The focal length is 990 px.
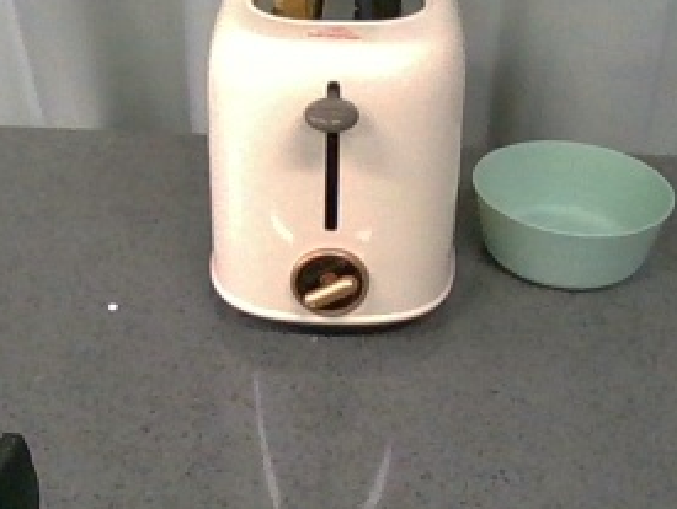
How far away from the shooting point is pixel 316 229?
0.486m

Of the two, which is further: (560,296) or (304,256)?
(560,296)

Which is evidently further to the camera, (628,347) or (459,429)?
(628,347)

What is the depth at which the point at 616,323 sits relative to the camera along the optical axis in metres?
0.553

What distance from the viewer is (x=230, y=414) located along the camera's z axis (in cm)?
47.8

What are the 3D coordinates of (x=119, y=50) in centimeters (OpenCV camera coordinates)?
(-16.7, -15.5, 74.8)

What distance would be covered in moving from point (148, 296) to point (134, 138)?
0.230m

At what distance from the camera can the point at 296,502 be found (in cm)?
42.6

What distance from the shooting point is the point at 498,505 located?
0.427m

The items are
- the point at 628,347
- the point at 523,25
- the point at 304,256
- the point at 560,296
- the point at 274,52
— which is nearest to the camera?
the point at 274,52

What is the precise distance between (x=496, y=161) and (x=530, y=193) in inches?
1.38

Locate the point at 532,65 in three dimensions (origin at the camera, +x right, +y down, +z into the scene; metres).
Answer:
(0.143, -0.139, 0.726)

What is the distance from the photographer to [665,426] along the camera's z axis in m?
0.476

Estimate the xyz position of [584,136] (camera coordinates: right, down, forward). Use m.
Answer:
(0.186, -0.089, 0.745)

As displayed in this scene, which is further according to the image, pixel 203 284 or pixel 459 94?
pixel 203 284

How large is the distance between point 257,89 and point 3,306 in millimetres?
211

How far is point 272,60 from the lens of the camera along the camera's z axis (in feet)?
1.484

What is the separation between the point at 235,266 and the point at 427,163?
0.378ft

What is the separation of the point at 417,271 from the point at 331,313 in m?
0.050

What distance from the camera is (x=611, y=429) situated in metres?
0.473

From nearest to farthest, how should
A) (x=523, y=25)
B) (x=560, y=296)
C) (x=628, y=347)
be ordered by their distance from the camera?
1. (x=628, y=347)
2. (x=560, y=296)
3. (x=523, y=25)

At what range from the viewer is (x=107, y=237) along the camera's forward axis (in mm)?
626

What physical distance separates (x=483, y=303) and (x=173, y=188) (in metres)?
0.243
